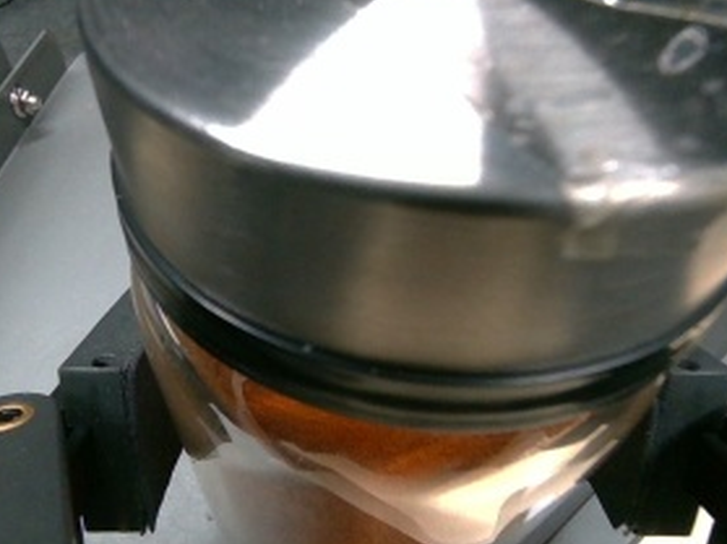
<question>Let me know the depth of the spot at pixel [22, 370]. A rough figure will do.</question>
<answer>~15 centimetres</answer>
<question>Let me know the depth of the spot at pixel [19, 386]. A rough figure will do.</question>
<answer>~15 centimetres</answer>
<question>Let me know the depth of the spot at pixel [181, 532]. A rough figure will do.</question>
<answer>~12 centimetres</answer>
